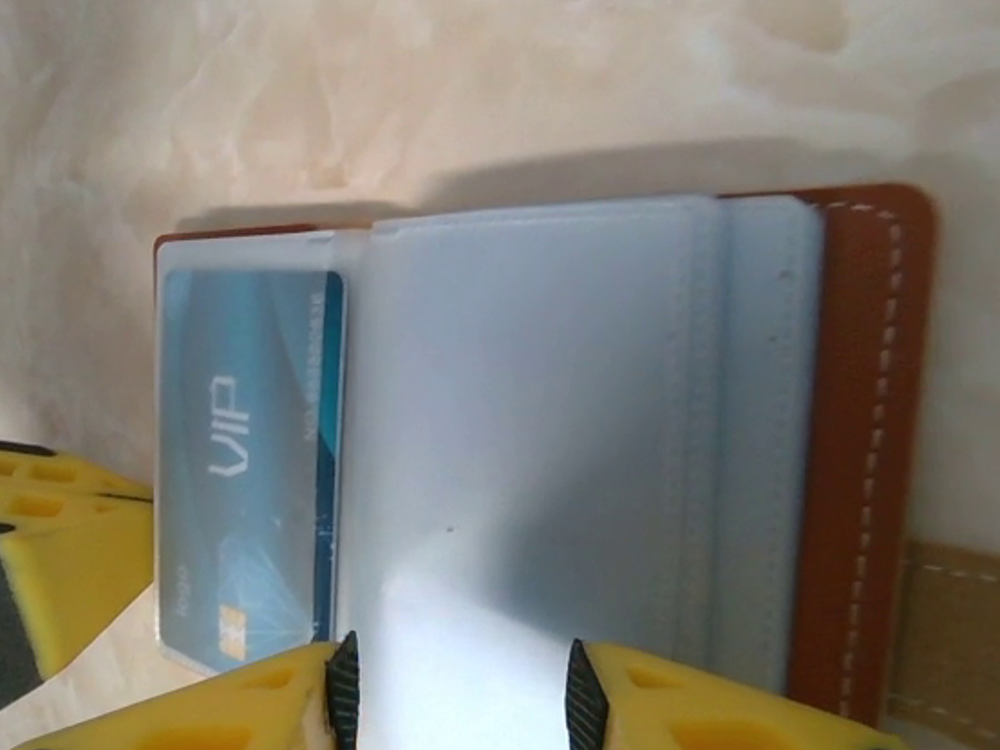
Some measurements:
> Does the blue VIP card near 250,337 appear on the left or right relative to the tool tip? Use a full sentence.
To line up with the blue VIP card near 250,337, the gripper must shift left.
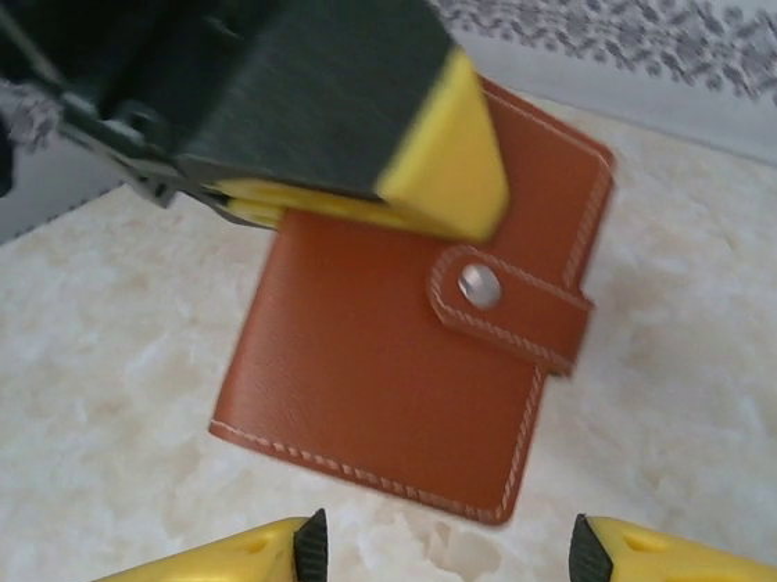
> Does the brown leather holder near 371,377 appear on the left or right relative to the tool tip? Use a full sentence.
To line up with the brown leather holder near 371,377, the gripper must shift left.
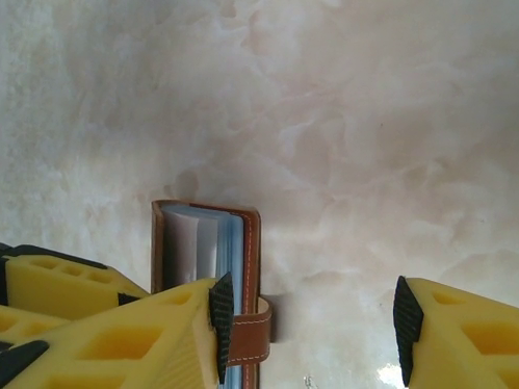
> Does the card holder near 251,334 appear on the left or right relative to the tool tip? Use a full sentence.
To line up with the card holder near 251,334, the gripper must shift left.
